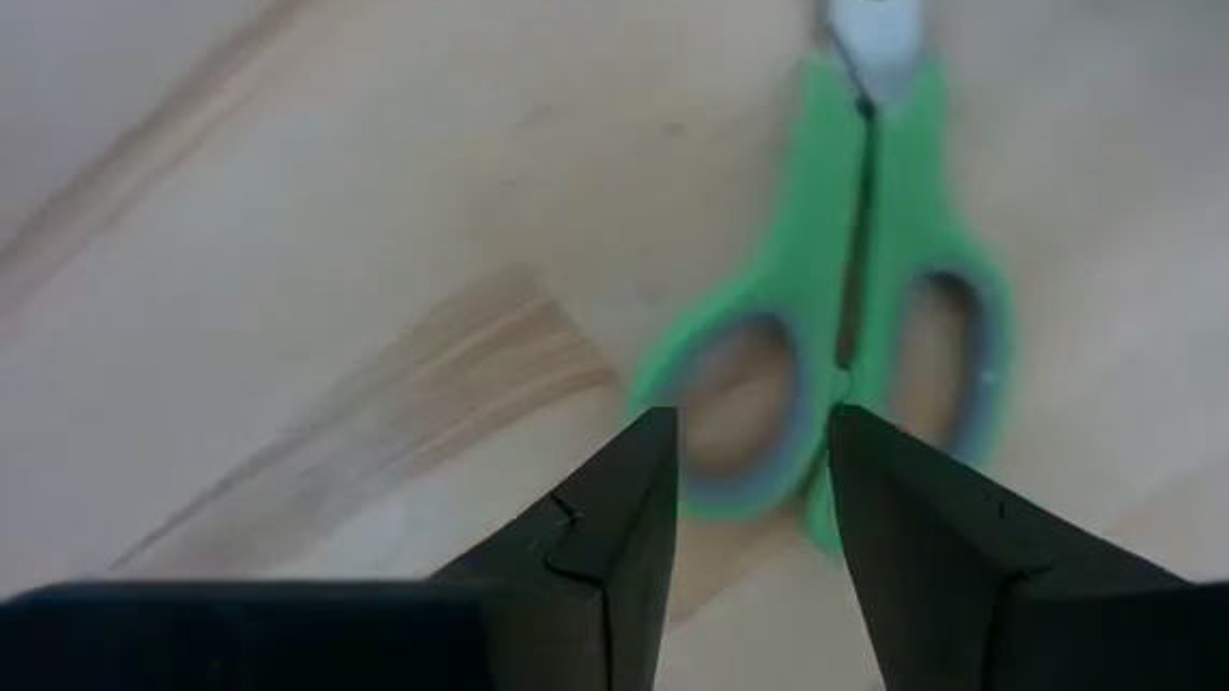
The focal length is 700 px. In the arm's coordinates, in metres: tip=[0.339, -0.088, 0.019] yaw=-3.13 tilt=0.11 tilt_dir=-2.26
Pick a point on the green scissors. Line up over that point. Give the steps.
Green scissors: at (868, 214)
Going straight down, the gripper lands at: (735, 363)
Error right in the image ≈ 0.024 m
Error up in the image ≈ 0.030 m
Image right, in the arm's axes = (cos(yaw), sin(yaw)) = (cos(-3.13), sin(-3.13)) = (-1.000, -0.012)
Image up, in the arm's axes = (-sin(yaw), cos(yaw)) = (0.012, -1.000)
Move = error right · image right + error up · image up = 0.024 · (-1.000, -0.012) + 0.030 · (0.012, -1.000) = (-0.024, -0.030) m
New position = tip + move = (0.339, -0.088) + (-0.024, -0.030) = (0.315, -0.118) m
Length of the move = √((-0.024)² + (-0.030)²) = 0.038 m
Lined up already (within 0.02 m)? 0.038 ≥ 0.02, so no
